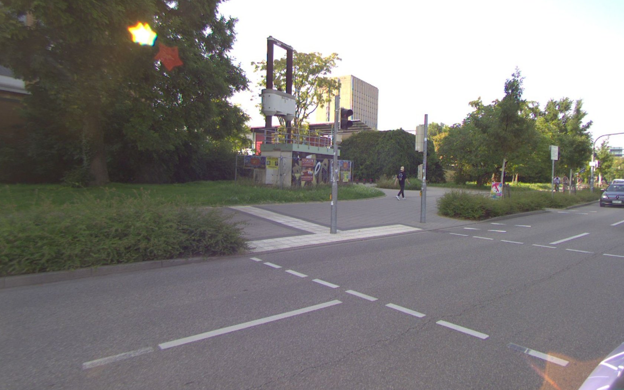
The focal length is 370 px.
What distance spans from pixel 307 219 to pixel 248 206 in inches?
132

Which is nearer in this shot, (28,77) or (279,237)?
(279,237)

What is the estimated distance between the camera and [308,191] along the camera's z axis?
60.1ft

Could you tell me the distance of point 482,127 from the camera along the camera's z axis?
16.0 meters

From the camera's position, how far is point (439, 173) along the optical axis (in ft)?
142

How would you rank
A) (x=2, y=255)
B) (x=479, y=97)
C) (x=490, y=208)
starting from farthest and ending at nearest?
(x=479, y=97) → (x=490, y=208) → (x=2, y=255)

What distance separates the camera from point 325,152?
22682 millimetres

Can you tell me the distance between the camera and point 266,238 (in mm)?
8575

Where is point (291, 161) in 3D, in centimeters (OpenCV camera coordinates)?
(-112, -179, 2047)

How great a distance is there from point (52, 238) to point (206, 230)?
232 cm

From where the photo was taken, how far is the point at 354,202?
1670 cm

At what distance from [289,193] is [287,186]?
2201 millimetres

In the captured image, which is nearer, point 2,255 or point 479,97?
point 2,255

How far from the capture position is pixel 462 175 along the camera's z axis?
43.8 meters

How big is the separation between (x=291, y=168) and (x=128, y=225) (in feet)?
47.3

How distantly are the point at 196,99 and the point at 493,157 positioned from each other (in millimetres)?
27516

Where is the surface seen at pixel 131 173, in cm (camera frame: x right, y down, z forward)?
(-1099, -125, 2265)

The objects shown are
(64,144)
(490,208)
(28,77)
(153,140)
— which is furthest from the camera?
(64,144)

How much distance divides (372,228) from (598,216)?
1096cm

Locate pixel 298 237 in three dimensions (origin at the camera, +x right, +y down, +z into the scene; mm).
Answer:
(-307, 968, 8770)

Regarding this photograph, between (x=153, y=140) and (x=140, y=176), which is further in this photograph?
(x=140, y=176)

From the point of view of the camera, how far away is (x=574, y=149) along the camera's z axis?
2343 cm

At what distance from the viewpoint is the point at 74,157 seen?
67.0 ft
